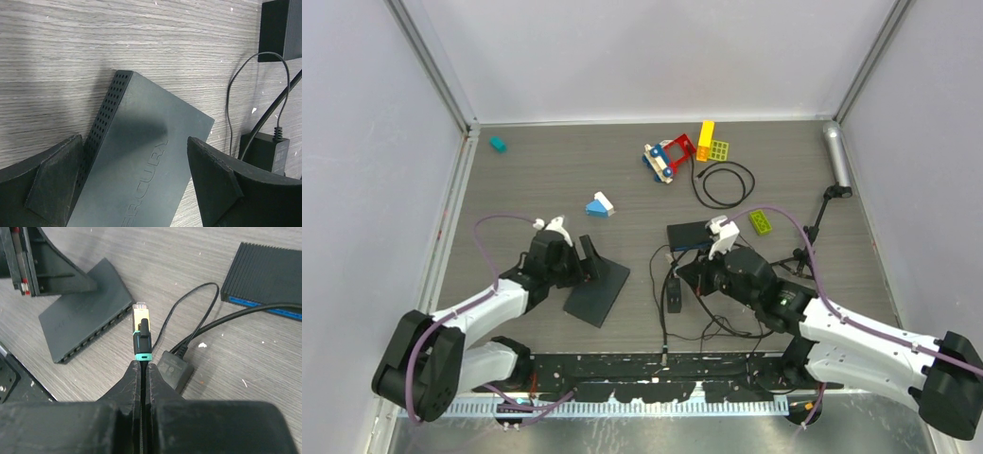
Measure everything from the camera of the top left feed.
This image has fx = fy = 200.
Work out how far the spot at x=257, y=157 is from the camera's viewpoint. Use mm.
The depth is 255 mm.

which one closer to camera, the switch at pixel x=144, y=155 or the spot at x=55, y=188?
the spot at x=55, y=188

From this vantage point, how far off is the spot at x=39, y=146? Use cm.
That's 13.3 cm.

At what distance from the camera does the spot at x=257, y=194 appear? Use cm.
I'd say 6.4 cm.

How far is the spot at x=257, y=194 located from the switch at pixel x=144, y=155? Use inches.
Around 3.9 in.

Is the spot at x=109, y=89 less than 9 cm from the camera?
No.

